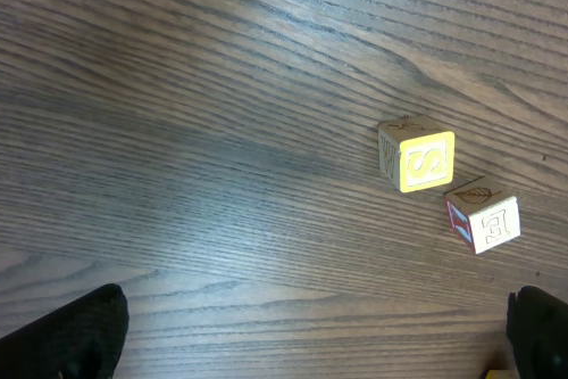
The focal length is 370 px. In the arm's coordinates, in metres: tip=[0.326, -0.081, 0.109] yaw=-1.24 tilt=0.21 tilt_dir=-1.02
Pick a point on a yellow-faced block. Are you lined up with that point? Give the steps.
Yellow-faced block: pixel (417, 158)
Going straight down, the gripper lands at: (267, 151)
Offset right in the image ≈ 0.073 m
Offset up in the image ≈ 0.003 m
Image right, in the arm's axes = (cos(yaw), sin(yaw)) = (cos(-1.24), sin(-1.24)) = (0.325, -0.946)
Image up, in the arm's axes = (-sin(yaw), cos(yaw)) = (0.946, 0.325)
Move = offset right · image right + offset up · image up = 0.073 · (0.325, -0.946) + 0.003 · (0.946, 0.325) = (0.027, -0.068) m
New position = tip + move = (0.326, -0.081) + (0.027, -0.068) = (0.353, -0.149) m
Length of the move = √(0.027² + (-0.068)²) = 0.073 m
Lined up (within 0.02 m)? 0.073 ≥ 0.02, so no
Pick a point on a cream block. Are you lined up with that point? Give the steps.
Cream block: pixel (484, 222)
Going straight down, the gripper lands at: (267, 151)
Offset right in the image ≈ 0.121 m
Offset up in the image ≈ -0.041 m
Image right, in the arm's axes = (cos(yaw), sin(yaw)) = (cos(-1.24), sin(-1.24)) = (0.325, -0.946)
Image up, in the arm's axes = (-sin(yaw), cos(yaw)) = (0.946, 0.325)
Move = offset right · image right + offset up · image up = 0.121 · (0.325, -0.946) + (-0.041) · (0.946, 0.325) = (0.001, -0.128) m
New position = tip + move = (0.326, -0.081) + (0.001, -0.128) = (0.327, -0.209) m
Length of the move = √(0.001² + (-0.128)²) = 0.128 m
Lined up (within 0.02 m)? 0.128 ≥ 0.02, so no
